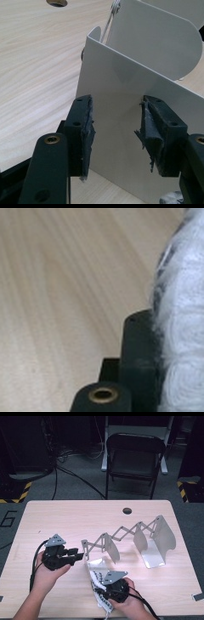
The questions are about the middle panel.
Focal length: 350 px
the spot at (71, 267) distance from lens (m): 0.168
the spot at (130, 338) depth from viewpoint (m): 0.089
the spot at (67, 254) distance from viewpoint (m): 0.172
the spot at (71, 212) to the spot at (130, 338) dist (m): 0.115
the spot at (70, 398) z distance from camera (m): 0.136
